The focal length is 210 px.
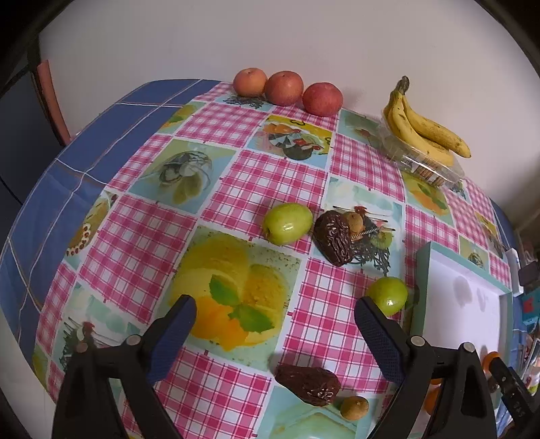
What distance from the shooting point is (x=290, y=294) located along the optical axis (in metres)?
0.19

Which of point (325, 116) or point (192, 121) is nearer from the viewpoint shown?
point (192, 121)

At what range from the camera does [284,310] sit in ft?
0.60

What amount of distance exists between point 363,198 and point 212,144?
0.747 feet

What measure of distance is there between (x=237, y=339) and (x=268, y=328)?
0.099 feet

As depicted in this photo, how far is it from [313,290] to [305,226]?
0.206ft

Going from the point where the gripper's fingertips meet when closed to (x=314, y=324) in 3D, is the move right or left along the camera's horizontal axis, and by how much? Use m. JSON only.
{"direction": "right", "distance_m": 0.038}

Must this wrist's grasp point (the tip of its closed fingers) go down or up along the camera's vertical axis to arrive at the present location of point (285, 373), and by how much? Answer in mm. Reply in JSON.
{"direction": "down", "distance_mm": 75}

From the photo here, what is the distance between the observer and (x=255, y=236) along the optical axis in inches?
8.47

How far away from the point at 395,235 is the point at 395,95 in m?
0.25

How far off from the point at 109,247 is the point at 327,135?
1.183 feet

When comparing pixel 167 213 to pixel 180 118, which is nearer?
pixel 167 213

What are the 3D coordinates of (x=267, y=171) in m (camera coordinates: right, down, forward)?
(-0.007, -0.086, 0.259)

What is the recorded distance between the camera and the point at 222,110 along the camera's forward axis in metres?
0.32

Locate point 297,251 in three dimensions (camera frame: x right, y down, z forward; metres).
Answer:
(0.025, 0.014, 0.213)

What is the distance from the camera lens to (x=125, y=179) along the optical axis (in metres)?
0.23

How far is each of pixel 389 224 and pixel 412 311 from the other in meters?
0.12

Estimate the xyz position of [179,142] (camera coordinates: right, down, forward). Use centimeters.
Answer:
(-14.5, -14.7, 27.3)

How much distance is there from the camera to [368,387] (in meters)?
0.15

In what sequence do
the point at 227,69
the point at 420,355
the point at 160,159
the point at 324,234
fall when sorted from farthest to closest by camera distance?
the point at 227,69, the point at 160,159, the point at 324,234, the point at 420,355

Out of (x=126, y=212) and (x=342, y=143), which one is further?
(x=342, y=143)

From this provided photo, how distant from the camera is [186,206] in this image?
0.22m

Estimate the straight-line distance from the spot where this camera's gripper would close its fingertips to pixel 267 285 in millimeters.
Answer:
63

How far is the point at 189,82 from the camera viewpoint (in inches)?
15.65

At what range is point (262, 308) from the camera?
0.18 meters

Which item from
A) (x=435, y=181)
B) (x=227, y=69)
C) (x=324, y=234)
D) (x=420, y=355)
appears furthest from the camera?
(x=227, y=69)

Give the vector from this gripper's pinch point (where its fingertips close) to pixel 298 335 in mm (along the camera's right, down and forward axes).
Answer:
(23, 54, 43)
